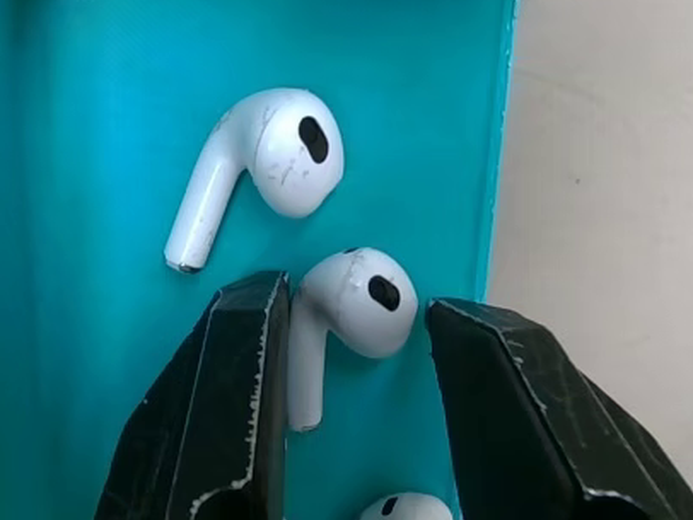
1. Is pixel <502, 231> nearer to the camera than the blue tray at <86, 121>, or the other way round?
blue tray at <86, 121>
2. Is pixel <603, 498> nearer to the camera than pixel <504, 191>, or the other way round?
pixel <603, 498>
3. Is pixel <632, 169> nearer to the camera than pixel <642, 483>, or the other way round?
pixel <642, 483>
4. Give the 3D distance separating pixel <504, 191> and the blue tray at <86, 121>. Answer in centimeters. Digits only.
6.5
